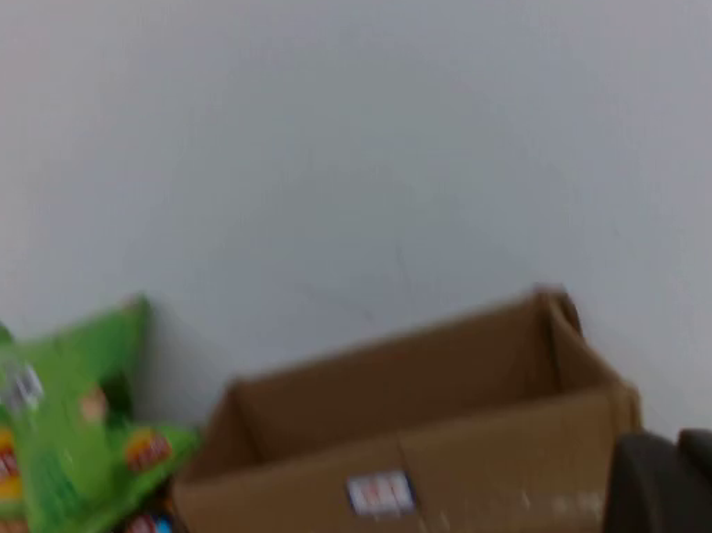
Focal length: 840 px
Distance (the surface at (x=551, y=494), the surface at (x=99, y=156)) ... 15.2 inches
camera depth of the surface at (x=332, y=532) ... 20.3 inches
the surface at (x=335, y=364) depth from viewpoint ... 25.9 inches
